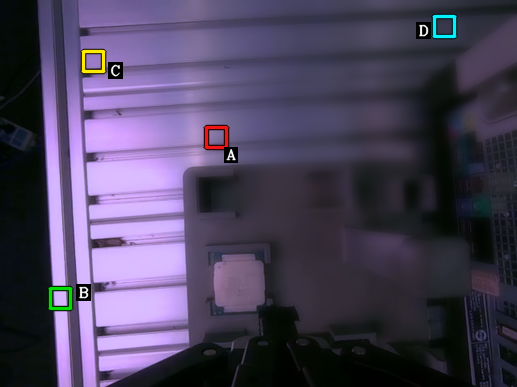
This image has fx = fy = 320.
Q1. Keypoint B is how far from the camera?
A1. Keypoint B sits about 28.6 centimetres away.

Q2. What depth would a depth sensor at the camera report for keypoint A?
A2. That's 29.7 centimetres.

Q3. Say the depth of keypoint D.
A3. Depth: 30.7 centimetres.

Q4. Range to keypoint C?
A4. Depth: 29.6 centimetres.

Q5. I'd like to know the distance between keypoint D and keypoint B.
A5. roughly 44.3 centimetres

